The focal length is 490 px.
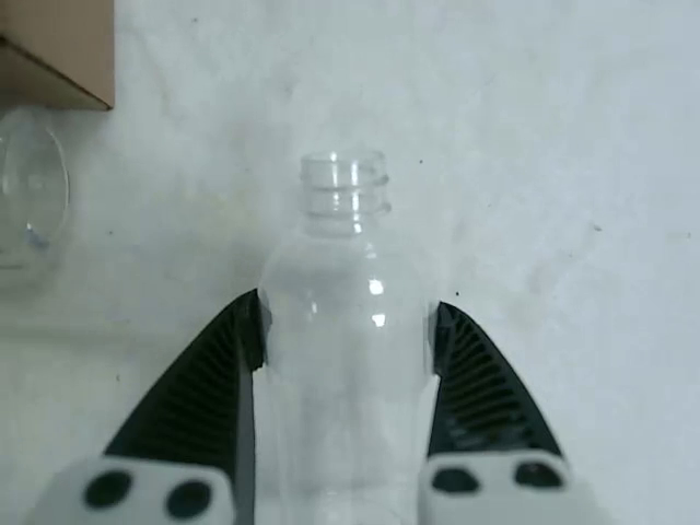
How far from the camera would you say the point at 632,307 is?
0.169 metres

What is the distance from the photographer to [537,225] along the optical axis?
16.4cm

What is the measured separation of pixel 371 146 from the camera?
15.7 centimetres

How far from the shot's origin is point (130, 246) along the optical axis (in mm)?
150

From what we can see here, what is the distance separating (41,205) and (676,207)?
0.669 ft

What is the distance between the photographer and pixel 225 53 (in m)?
0.151

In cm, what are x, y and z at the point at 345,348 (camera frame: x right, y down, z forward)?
(-0.5, 2.6, 14.7)

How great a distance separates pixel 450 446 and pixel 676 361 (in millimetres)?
127

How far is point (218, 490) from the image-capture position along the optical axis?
0.074m

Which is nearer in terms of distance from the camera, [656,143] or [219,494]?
[219,494]

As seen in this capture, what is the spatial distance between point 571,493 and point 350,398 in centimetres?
8.2

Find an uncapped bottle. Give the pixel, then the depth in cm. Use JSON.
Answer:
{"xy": [345, 252], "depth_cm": 15.1}

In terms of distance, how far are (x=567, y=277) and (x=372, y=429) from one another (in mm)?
81

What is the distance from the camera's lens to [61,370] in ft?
0.494

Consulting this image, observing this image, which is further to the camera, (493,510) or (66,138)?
(66,138)

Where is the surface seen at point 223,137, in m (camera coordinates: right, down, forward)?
(-0.042, -0.039, 0.152)

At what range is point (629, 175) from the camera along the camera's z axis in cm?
16.6
